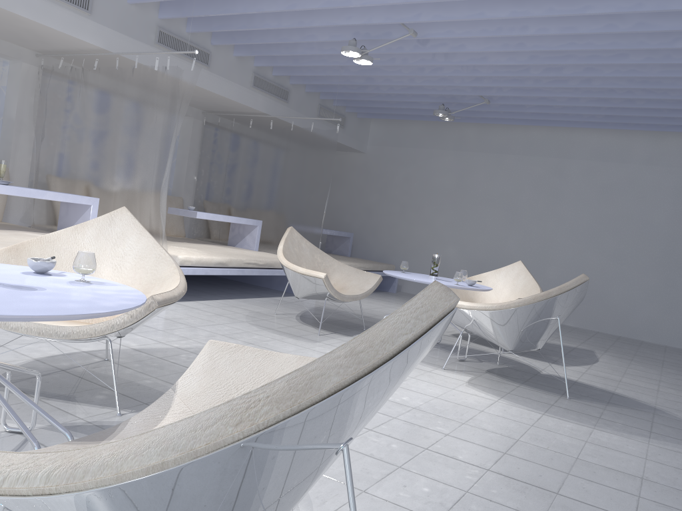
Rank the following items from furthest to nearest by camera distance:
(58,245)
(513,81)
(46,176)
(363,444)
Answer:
(513,81)
(46,176)
(58,245)
(363,444)

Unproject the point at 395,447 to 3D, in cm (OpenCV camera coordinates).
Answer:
(21, 75, 230)

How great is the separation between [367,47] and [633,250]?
13.9 feet

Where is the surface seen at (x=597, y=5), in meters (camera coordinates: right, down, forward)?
(1.68, -1.64, 3.87)

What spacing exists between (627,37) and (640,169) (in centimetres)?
328

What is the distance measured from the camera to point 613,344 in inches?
252

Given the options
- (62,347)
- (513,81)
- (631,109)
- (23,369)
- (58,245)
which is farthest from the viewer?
(631,109)

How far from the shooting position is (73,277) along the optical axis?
6.13 ft

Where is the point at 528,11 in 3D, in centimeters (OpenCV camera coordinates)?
(130, -169, 409)

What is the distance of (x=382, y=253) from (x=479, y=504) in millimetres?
7097

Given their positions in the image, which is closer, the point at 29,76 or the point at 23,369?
the point at 23,369

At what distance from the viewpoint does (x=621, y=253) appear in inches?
289

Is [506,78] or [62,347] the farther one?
[506,78]

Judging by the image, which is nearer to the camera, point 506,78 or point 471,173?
point 506,78

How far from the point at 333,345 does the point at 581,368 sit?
2028 mm

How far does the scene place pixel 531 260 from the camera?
7865mm

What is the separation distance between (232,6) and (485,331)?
11.1 feet

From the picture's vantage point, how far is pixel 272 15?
5189 mm

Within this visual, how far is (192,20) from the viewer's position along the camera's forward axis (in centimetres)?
567

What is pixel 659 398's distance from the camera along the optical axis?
395 cm

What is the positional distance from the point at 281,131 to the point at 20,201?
2787 millimetres

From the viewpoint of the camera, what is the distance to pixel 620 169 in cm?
737

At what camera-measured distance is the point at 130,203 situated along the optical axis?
4.81m
